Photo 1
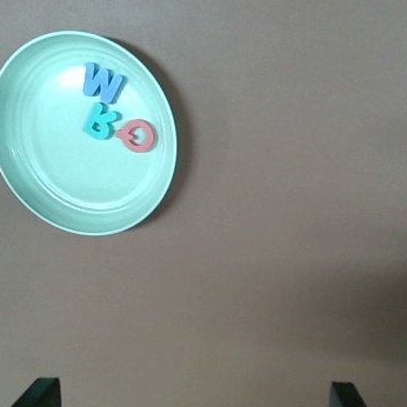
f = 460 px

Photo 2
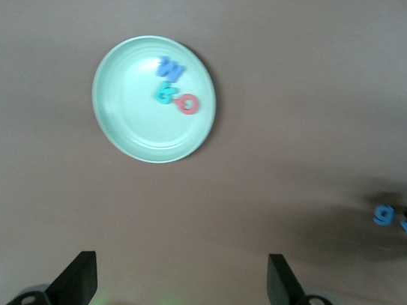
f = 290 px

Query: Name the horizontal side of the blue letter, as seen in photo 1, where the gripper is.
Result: right
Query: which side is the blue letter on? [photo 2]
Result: right
